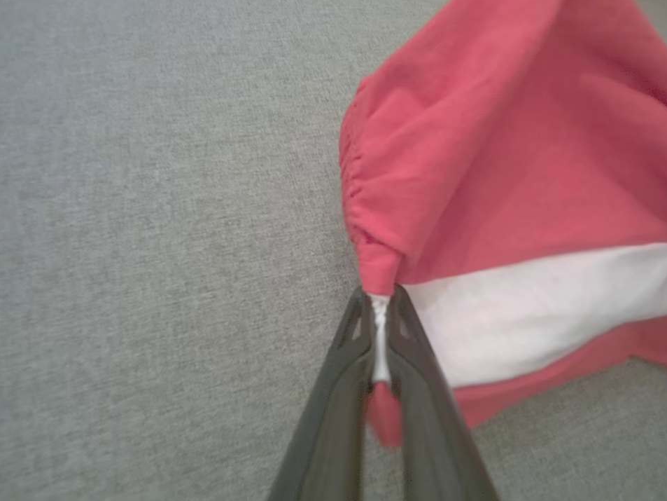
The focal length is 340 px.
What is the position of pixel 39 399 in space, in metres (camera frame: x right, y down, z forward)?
(-0.089, 0.046, 0.110)

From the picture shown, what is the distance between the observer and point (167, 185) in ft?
0.479

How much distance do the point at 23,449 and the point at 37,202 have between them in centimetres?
8.7

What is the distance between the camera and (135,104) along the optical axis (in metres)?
0.167

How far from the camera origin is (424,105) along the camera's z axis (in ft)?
0.335

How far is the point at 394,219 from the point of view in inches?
3.52

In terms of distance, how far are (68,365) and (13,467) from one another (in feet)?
0.101

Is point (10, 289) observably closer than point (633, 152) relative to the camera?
No

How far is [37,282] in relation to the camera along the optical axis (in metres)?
0.126

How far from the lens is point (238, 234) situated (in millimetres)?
138

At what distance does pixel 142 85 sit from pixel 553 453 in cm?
23.6

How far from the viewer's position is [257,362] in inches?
4.64

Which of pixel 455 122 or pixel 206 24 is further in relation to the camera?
pixel 206 24

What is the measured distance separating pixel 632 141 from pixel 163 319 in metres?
0.165

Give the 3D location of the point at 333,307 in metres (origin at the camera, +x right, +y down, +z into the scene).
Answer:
(0.000, 0.021, 0.127)

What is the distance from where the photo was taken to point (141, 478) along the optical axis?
10.3 centimetres

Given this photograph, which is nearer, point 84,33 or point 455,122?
point 455,122
